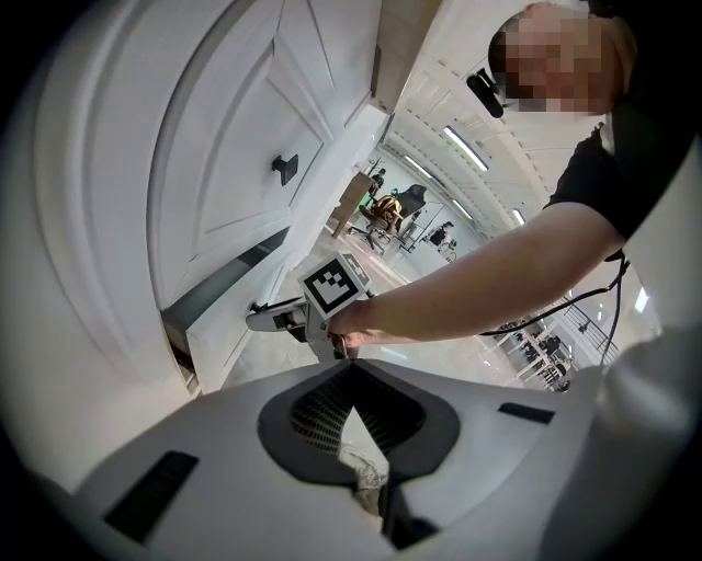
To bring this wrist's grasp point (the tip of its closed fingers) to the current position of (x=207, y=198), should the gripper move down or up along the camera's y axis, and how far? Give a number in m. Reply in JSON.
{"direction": "up", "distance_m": 0.112}

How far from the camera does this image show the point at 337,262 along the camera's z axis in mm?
207

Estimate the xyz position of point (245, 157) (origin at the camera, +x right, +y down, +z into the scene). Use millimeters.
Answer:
(-86, -99, 102)

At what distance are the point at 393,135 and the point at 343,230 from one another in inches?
190.73

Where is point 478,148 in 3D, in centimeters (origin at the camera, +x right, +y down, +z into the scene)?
(275.7, -287.2, 252.4)

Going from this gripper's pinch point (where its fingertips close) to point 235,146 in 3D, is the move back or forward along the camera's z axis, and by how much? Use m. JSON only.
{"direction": "back", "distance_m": 0.026}

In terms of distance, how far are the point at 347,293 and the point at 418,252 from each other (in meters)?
4.57

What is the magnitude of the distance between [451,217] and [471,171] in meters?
1.97

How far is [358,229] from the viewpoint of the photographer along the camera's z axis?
8.477ft

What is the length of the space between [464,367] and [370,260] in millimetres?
1659

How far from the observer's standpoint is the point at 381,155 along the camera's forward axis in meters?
5.03

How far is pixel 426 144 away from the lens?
3.91 m

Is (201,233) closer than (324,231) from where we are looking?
Yes

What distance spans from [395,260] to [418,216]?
302.0cm

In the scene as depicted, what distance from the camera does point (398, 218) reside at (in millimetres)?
2154

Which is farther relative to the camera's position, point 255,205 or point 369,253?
point 369,253

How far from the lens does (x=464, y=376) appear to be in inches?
51.06

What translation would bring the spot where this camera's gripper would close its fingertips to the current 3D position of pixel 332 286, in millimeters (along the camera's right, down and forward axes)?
(-32, -45, 97)

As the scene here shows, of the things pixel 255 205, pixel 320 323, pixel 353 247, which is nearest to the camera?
pixel 255 205

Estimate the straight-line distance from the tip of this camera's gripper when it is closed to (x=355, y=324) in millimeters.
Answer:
115

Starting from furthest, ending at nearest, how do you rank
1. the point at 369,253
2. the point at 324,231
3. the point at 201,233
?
1. the point at 369,253
2. the point at 324,231
3. the point at 201,233

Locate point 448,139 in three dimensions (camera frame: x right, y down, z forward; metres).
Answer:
(2.378, -3.489, 3.055)

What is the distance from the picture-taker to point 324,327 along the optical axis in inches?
8.54

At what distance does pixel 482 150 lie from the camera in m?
2.51

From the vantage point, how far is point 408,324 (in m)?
0.19

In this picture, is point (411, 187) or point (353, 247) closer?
point (353, 247)

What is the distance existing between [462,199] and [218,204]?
23.980 ft
